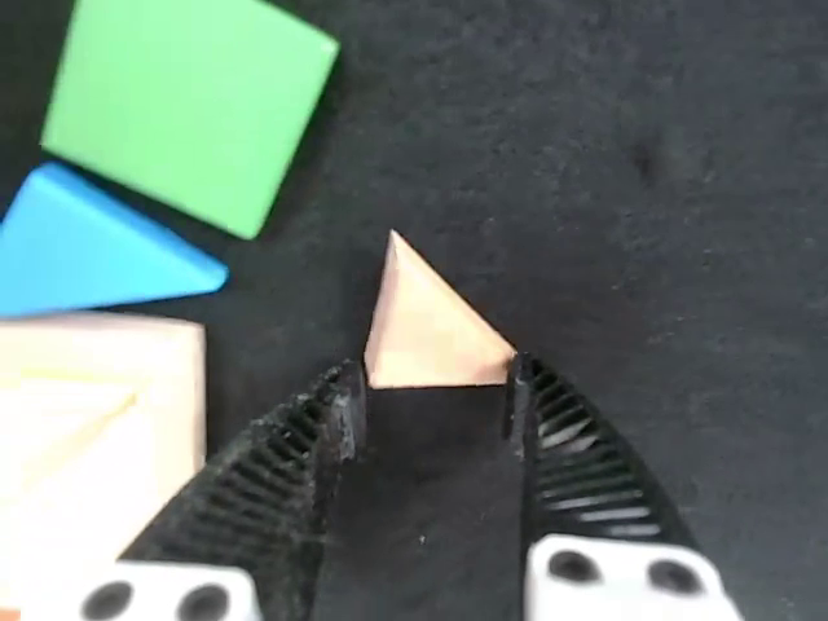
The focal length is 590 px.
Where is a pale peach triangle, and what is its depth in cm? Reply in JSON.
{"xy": [427, 331], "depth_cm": 12.2}
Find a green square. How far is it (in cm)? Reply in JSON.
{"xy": [188, 111], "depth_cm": 9.7}
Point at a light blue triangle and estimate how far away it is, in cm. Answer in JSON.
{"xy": [97, 247], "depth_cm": 10.8}
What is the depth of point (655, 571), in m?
0.077
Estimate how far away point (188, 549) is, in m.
0.081
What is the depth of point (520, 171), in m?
0.120
